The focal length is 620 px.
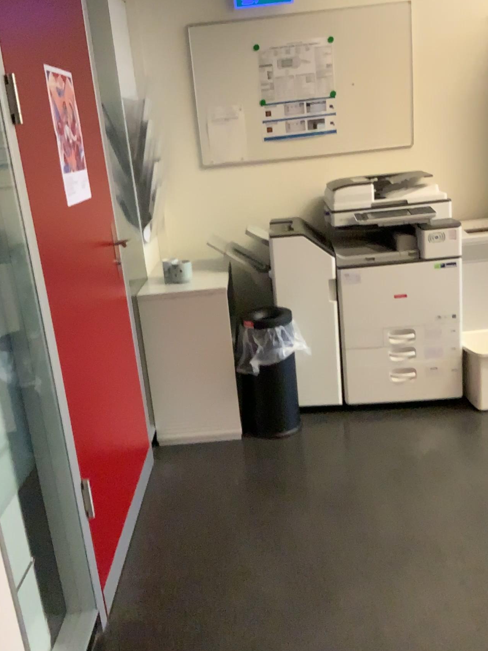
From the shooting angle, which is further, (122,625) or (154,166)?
(154,166)

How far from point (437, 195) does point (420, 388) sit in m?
0.99

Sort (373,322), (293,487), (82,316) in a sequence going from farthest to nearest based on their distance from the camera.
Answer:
(373,322)
(293,487)
(82,316)

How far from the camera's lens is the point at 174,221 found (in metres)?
3.61

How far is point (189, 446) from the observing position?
303 cm

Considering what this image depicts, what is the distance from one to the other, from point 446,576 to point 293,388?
1.18 m

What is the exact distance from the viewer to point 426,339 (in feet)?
10.1

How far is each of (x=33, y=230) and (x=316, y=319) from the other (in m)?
1.74

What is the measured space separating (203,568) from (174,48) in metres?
2.64

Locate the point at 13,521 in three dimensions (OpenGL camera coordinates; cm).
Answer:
(-57, -49, -155)

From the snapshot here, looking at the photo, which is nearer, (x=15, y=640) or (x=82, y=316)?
(x=15, y=640)

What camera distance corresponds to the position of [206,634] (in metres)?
1.88

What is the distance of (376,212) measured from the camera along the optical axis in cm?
317

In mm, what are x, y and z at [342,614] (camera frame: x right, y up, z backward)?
(297, -870, -1903)

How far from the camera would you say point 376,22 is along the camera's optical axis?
3.27m

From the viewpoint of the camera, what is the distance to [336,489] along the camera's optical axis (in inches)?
99.9

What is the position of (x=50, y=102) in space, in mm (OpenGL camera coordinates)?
(-602, 693, -1896)

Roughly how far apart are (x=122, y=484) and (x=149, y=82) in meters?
2.22

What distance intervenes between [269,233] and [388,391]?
1054 millimetres

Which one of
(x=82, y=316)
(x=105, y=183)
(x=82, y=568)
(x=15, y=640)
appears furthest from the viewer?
(x=105, y=183)

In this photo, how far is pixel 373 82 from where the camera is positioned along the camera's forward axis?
336cm

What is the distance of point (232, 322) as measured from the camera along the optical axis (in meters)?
3.29

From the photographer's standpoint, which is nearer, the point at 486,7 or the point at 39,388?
the point at 39,388
